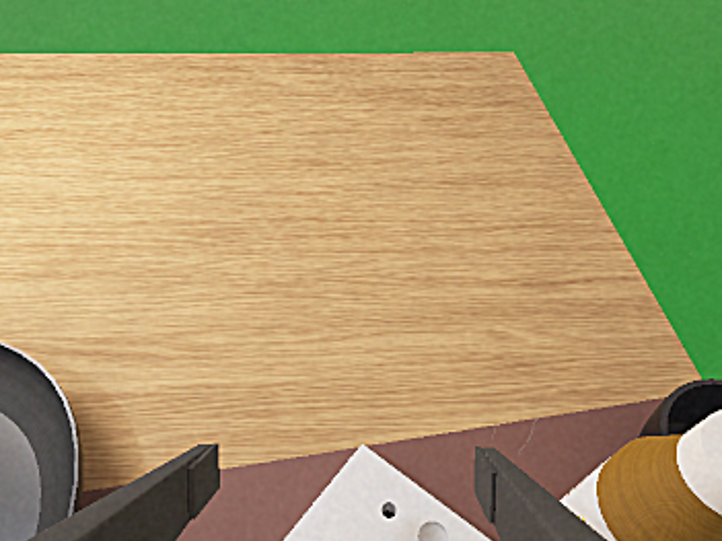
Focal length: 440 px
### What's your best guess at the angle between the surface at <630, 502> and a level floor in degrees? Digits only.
69

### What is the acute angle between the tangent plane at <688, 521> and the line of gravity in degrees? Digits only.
22

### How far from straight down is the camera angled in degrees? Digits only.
45

